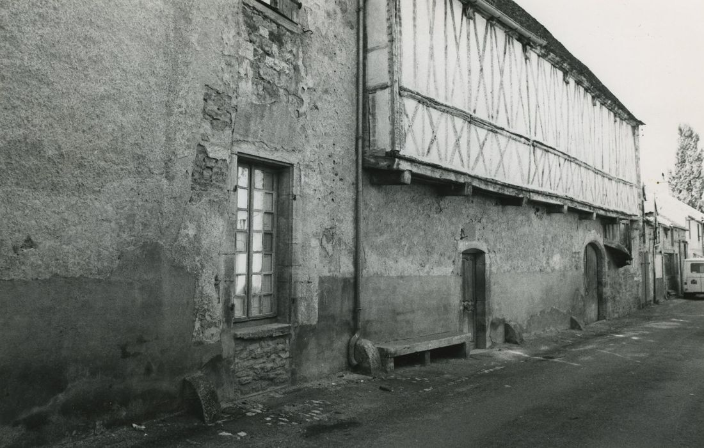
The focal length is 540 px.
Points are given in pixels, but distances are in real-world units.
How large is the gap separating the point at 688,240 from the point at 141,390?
38.7 metres

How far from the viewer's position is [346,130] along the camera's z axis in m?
7.48

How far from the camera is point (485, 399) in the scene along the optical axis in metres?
6.31

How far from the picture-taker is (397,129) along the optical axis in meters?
7.50

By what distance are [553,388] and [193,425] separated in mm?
4480

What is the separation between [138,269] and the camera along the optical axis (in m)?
4.95

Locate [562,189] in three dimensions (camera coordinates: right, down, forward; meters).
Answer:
(5.02, -0.83, 12.77)

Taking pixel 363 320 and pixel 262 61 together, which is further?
pixel 363 320

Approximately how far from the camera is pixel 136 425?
191 inches

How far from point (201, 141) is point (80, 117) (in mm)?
1257

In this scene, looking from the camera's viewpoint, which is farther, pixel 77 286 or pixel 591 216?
pixel 591 216

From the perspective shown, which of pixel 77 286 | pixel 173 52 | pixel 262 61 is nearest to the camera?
pixel 77 286

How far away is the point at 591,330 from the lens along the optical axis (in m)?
13.7

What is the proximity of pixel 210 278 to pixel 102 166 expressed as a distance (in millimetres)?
1584

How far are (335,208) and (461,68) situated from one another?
150 inches

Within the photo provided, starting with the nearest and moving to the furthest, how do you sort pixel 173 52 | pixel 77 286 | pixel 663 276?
pixel 77 286 → pixel 173 52 → pixel 663 276

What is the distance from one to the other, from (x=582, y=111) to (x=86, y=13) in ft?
42.1

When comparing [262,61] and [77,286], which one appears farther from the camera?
[262,61]

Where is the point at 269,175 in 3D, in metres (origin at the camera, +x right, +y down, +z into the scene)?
(-1.03, -0.61, 6.65)

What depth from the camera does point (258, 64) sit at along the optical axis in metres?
6.23

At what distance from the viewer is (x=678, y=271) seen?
97.2 feet

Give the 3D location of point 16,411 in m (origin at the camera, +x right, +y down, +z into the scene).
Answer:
(-2.53, 1.42, 4.06)

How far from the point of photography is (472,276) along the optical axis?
1039cm
